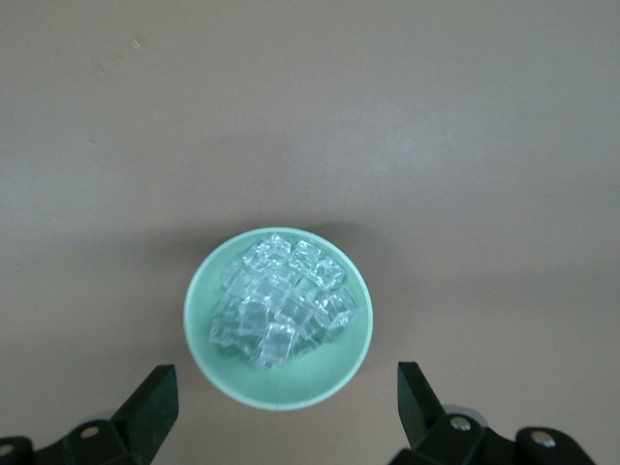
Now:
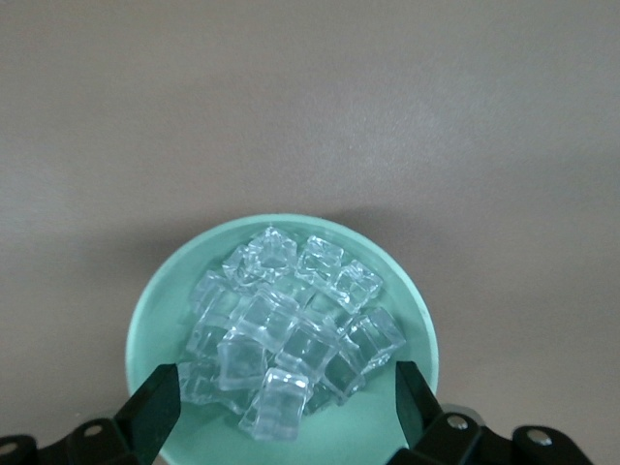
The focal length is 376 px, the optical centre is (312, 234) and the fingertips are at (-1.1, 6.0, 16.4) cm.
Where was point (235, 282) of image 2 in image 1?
[251, 268]
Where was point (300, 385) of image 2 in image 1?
[289, 331]
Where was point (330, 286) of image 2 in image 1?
[311, 272]
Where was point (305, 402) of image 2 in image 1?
[291, 343]
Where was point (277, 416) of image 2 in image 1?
[274, 351]
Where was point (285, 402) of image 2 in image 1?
[279, 342]
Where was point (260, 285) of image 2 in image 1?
[266, 270]
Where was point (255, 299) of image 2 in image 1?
[263, 279]
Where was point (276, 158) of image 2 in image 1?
[280, 187]
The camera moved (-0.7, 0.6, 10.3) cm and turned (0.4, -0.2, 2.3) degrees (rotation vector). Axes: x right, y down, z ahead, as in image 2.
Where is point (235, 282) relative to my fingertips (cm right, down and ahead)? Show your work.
In image 1: (251, 268)
Lens distortion: small
Without the rotation = (251, 268) rotated by (-0.4, 0.2, -2.3) degrees = (254, 273)
Shift in x = 254 - 235 = 19 px
Pixels from centre = 254 - 312 = -58 px
Depth = (focal length * move right - pixels from centre * move ahead) / shift = (376 * (-0.7) - (-58) * 10.3) / 19 = (-263.2 - (-597.4)) / 19 = 334.2 / 19 = 17.6 cm
Right of the camera = (x - centre x) * depth / focal length = (235 - 312) * 17.6 / 376 = -3.6 cm
Down from the camera = (y - centre y) * depth / focal length = (282 - 234) * 17.6 / 376 = 2.2 cm
From the fingertips = (right, down, depth) - fingertips = (-3.6, 2.2, 17.6) - (-1.1, 6.0, 16.4) = (-2.5, -3.8, 1.2) cm
Between the fingers? no
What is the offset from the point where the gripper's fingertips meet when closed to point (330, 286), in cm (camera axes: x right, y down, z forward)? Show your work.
In image 1: (311, 272)
Lens distortion: small
Without the rotation = (311, 272) rotated by (-0.4, 0.2, -2.3) degrees = (314, 275)
Shift in x = 314 - 330 = -16 px
Pixels from centre = 314 - 312 = 2 px
Depth = (focal length * move right - pixels from centre * move ahead) / shift = (376 * (-0.7) - 2 * 10.3) / (-16) = (-263.2 - 20.6) / (-16) = -283.8 / (-16) = 17.7 cm
Right of the camera = (x - centre x) * depth / focal length = (330 - 312) * 17.7 / 376 = 0.8 cm
Down from the camera = (y - centre y) * depth / focal length = (286 - 234) * 17.7 / 376 = 2.4 cm
From the fingertips = (right, down, depth) - fingertips = (0.8, 2.4, 17.7) - (-1.1, 6.0, 16.4) = (1.9, -3.6, 1.3) cm
Between the fingers? no
